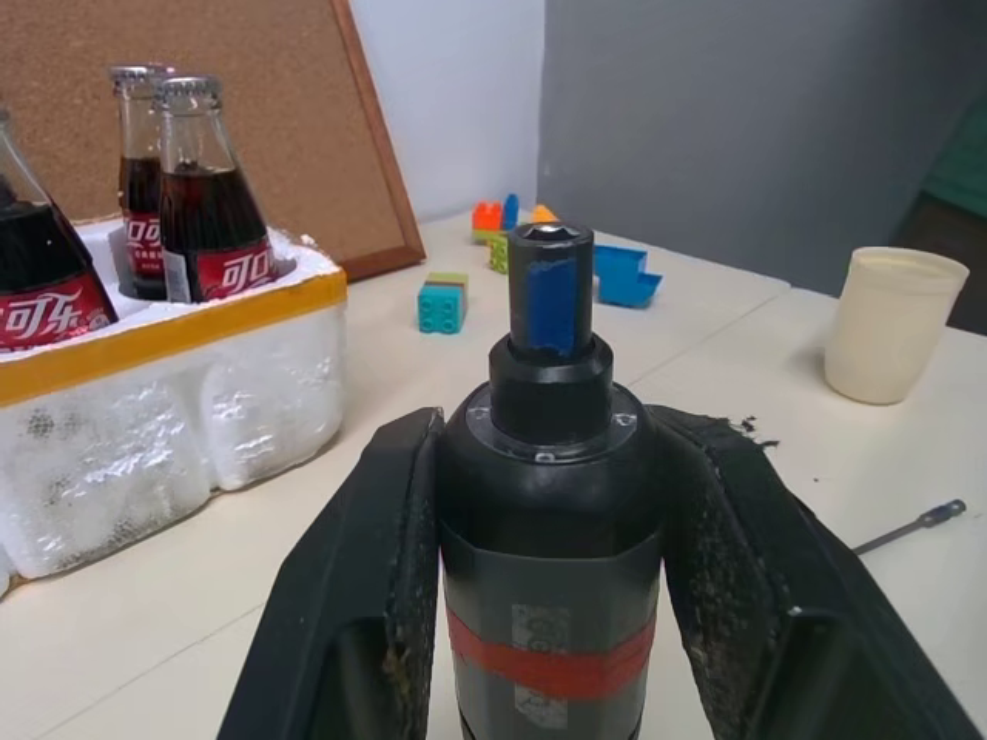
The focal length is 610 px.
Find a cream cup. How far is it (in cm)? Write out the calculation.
Pixel: (893, 322)
Endpoints: (866, 403), (915, 250)
Size in the image = sqrt((915 - 866)^2 + (403 - 250)^2) = 161 px
True size ≈ 9.9 cm
Depth = focal length * true size / size in the image = 610 * 9.9 / 161 = 37.5 cm
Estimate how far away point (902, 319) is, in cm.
35.3
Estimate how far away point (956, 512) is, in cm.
29.0
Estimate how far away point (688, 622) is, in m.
0.08
